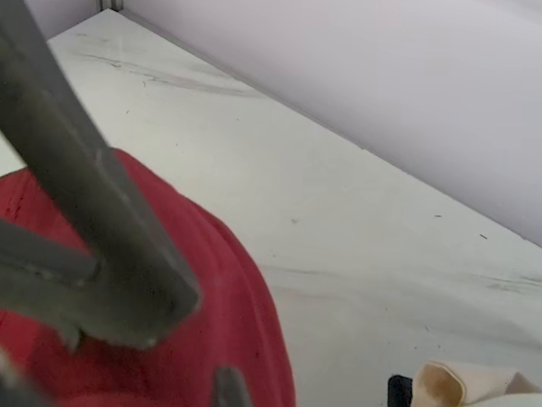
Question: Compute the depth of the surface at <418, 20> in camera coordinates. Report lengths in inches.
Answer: 19.7 inches.

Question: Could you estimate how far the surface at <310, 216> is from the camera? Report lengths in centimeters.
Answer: 53.5 centimeters.

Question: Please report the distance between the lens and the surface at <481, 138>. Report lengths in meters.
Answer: 0.536 meters.

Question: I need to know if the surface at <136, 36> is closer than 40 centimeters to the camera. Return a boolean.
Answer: False

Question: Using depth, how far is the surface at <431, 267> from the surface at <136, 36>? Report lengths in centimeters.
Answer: 47.3 centimeters.

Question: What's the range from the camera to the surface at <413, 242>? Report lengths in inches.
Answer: 20.8 inches.

